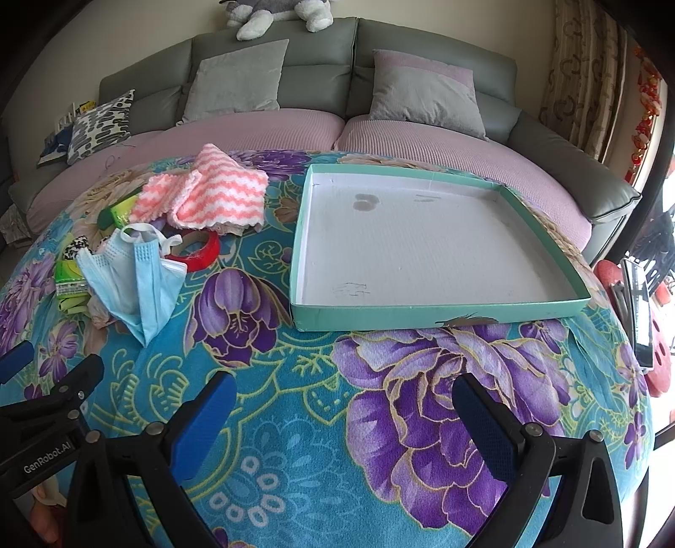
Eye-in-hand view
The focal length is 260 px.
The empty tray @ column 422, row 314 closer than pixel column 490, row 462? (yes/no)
no
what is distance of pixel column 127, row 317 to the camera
14.7cm
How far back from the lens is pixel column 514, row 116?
75.8cm
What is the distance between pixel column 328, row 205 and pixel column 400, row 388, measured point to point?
21.6cm
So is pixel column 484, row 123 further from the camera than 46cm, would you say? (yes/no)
yes
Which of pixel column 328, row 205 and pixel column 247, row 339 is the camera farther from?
pixel column 328, row 205
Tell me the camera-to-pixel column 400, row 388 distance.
15.9cm
